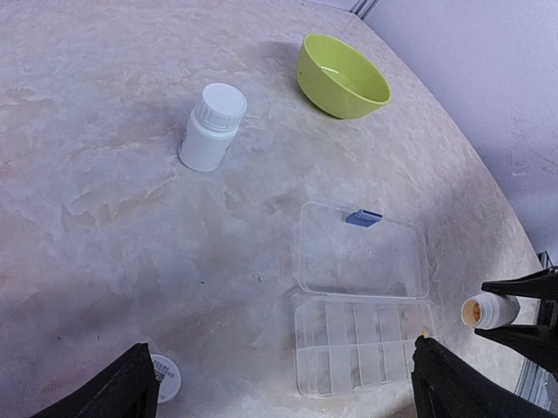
If the gripper picked up the small white bottle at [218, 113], would it bring it closer to the camera or farther from the camera to place it at the round lime-green bowl at [336, 67]?

farther

Moving the small blue latch toward the small white bottle: is that a move to the left or to the right in this view?

left

What vertical direction in the picture is the small white bottle from the small blue latch, up or down?

up

Say left or right: where is the gripper relative to the round lime-green bowl at [336, 67] in the picture?

left

To move toward the round lime-green bowl at [336, 67], should the gripper go up or down in the image?

up

